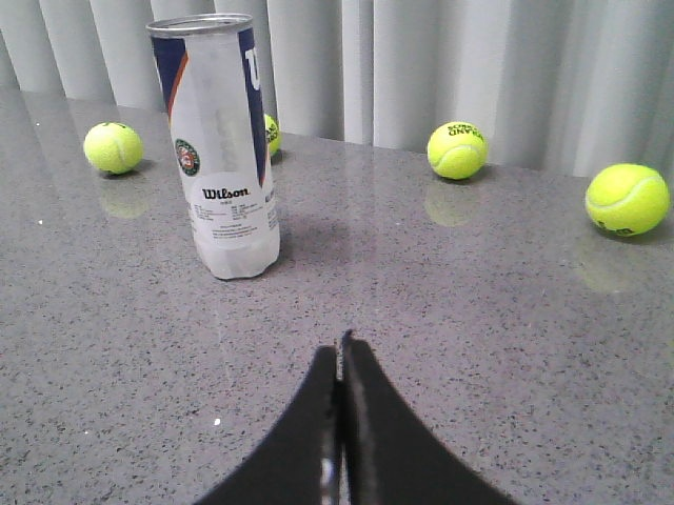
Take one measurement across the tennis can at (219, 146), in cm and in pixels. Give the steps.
Physical size: about 7.0 cm
Opposite edges: (175, 153), (266, 140)
Apparent size = sqrt((266 - 175)^2 + (153 - 140)^2) = 92 px
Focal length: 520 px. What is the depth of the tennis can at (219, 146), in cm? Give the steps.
Distance from the camera = focal length * physical size / apparent size = 520 * 7.0 / 92 = 39.6 cm
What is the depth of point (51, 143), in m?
0.808
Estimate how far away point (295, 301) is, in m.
0.429
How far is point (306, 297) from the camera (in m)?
0.433
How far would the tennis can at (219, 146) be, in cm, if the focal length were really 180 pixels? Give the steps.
Distance from the camera = focal length * physical size / apparent size = 180 * 7.0 / 92 = 13.7 cm
